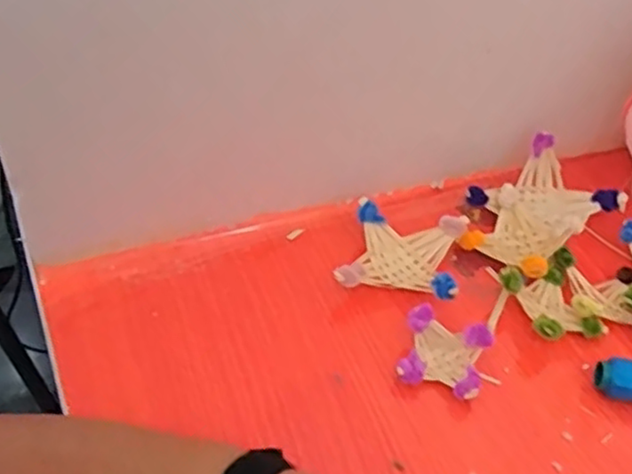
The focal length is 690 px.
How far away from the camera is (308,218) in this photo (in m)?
0.551

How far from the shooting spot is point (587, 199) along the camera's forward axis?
0.563 m

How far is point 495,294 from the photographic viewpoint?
508mm

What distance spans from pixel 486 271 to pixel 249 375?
20.1 cm

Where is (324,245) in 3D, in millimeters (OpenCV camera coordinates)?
(6, 7, 545)

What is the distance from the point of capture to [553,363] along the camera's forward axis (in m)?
0.482

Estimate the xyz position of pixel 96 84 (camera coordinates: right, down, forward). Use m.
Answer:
(-0.212, -0.147, 0.669)

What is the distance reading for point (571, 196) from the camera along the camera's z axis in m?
0.567

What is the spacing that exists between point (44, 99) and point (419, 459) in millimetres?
466

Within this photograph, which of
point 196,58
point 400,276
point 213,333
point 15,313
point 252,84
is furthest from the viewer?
point 15,313

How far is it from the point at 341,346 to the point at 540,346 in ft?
0.470

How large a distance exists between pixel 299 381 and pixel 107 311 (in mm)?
161

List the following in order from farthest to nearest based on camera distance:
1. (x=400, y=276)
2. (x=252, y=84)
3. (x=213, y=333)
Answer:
(x=252, y=84), (x=400, y=276), (x=213, y=333)

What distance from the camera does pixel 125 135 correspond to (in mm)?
755

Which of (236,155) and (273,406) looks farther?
(236,155)

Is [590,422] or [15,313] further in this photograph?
[15,313]

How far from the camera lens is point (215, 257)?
527 millimetres

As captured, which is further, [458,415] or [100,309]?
[100,309]

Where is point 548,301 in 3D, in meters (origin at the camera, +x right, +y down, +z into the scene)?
(0.171, 0.047, 0.504)

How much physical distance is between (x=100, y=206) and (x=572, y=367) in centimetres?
56.6

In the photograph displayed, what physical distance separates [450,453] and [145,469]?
202mm

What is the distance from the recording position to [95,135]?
0.729m

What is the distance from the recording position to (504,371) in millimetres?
466
